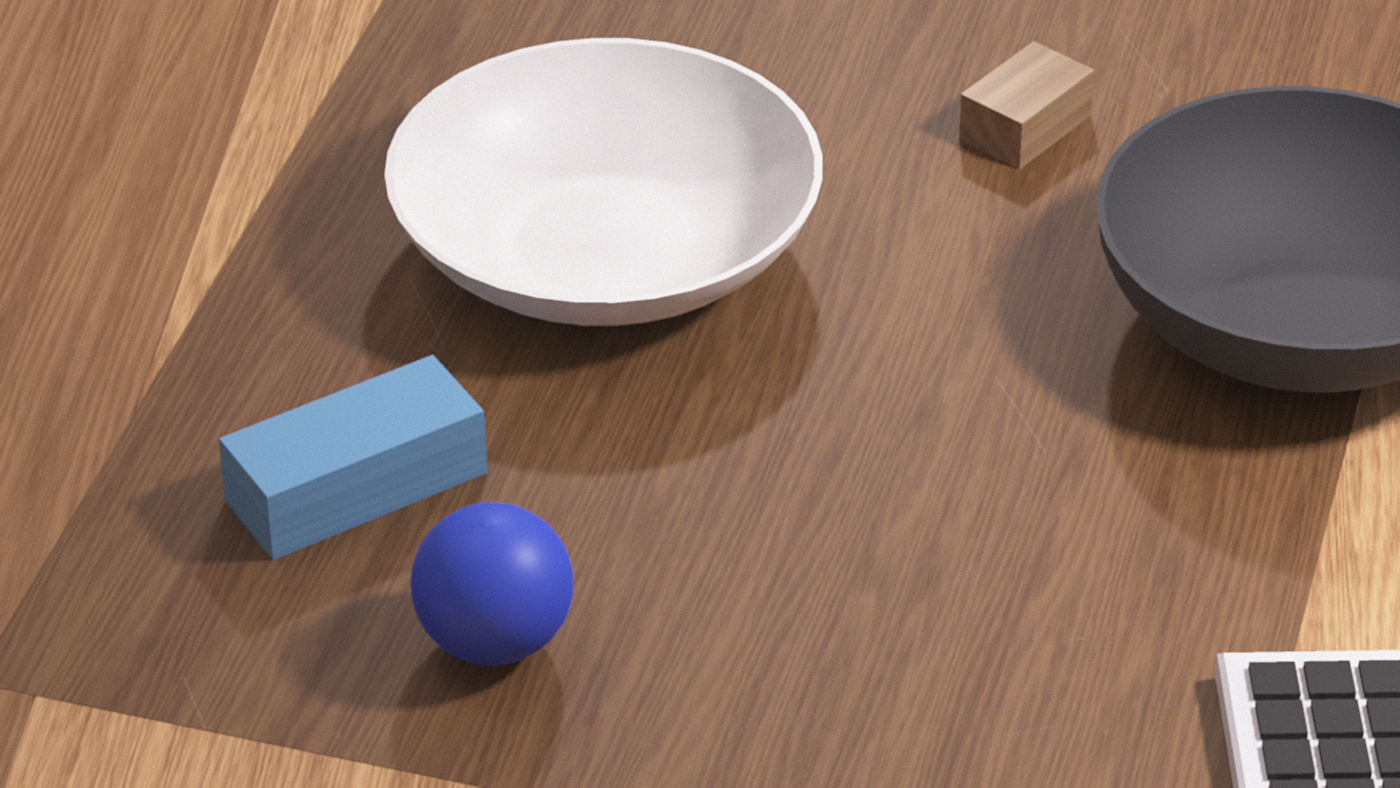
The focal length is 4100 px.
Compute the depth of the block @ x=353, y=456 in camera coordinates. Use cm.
148 cm.
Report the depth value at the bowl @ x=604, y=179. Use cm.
165 cm.
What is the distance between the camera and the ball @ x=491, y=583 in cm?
140 cm.
